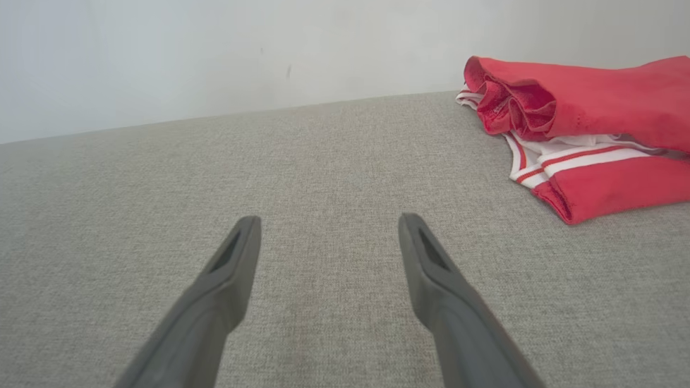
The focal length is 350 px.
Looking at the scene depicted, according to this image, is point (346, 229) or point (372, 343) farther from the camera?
point (346, 229)

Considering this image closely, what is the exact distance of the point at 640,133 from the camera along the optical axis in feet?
0.626

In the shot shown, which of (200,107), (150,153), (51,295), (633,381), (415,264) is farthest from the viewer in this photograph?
(200,107)

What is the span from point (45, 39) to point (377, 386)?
26.82 inches

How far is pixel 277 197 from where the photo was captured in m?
0.230

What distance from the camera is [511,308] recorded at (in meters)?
0.148

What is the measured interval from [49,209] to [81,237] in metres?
0.061

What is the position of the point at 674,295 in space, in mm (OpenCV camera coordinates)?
(145, 44, 144)

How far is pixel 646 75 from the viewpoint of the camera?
9.90 inches

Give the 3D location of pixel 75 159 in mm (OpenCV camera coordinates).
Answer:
(-256, -33, 324)

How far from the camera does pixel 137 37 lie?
0.511m

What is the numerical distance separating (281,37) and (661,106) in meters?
0.445

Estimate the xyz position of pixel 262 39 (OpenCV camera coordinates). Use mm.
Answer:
(-117, -222, 507)

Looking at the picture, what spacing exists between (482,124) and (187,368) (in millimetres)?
282

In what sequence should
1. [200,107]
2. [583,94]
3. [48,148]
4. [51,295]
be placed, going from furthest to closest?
[200,107] > [48,148] > [583,94] > [51,295]

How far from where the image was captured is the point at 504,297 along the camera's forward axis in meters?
0.153

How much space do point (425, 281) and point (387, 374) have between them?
71 mm

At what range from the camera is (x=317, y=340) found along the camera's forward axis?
147 mm

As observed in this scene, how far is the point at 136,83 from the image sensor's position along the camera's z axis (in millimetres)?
548

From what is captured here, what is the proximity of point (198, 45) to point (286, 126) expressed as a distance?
286mm

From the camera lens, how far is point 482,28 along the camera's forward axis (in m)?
0.484

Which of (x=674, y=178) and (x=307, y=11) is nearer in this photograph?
(x=674, y=178)

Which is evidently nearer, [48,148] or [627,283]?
[627,283]
